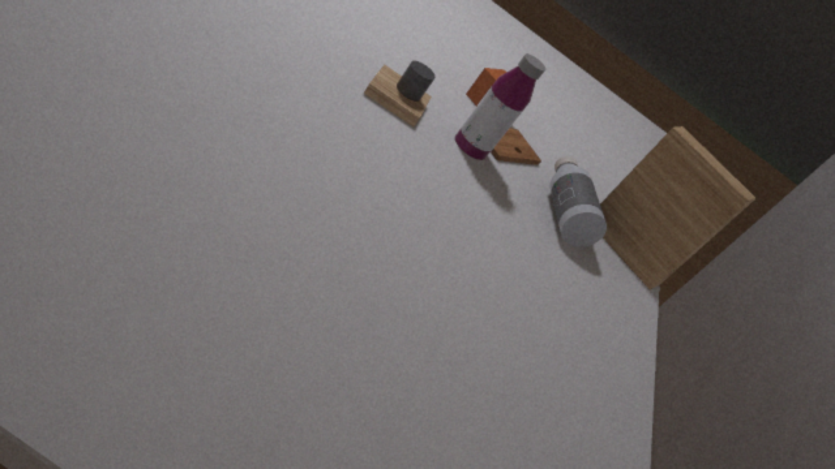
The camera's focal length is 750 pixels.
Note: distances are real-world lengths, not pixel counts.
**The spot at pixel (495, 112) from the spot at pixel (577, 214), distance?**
Approx. 0.152 m

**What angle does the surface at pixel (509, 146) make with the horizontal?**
Approx. 2°

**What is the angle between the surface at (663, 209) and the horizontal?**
Approx. 90°

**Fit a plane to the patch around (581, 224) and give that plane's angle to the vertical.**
Approx. 0°

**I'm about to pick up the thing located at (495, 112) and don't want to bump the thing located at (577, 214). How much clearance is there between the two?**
Approx. 0.085 m

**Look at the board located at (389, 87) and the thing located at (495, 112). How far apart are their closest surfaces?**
Approx. 0.050 m

